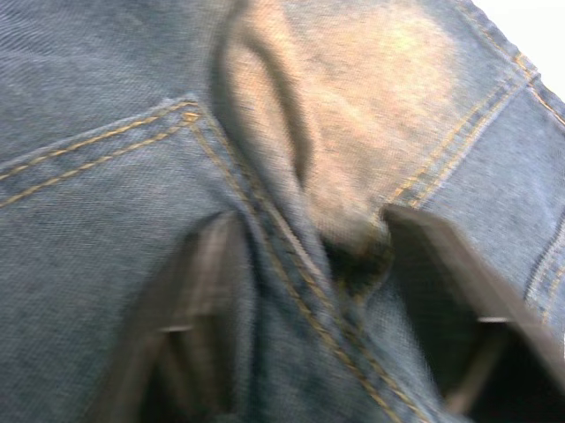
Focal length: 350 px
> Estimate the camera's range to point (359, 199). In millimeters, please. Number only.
105
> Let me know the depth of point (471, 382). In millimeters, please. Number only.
64
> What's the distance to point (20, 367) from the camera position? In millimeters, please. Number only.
69
